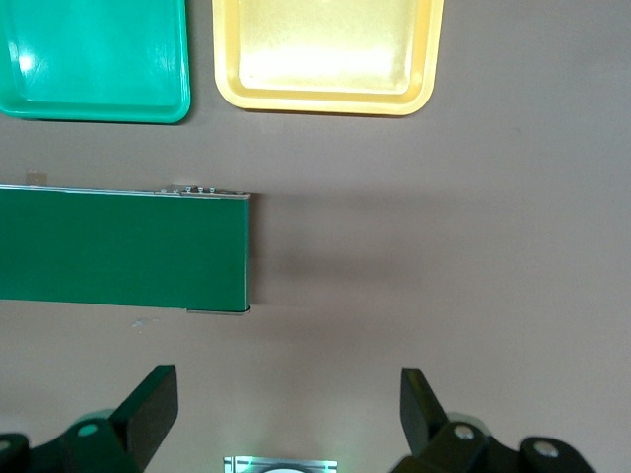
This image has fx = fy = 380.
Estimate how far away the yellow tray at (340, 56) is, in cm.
45.6
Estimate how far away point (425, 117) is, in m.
0.494
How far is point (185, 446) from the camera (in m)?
0.656
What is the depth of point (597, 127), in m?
0.494
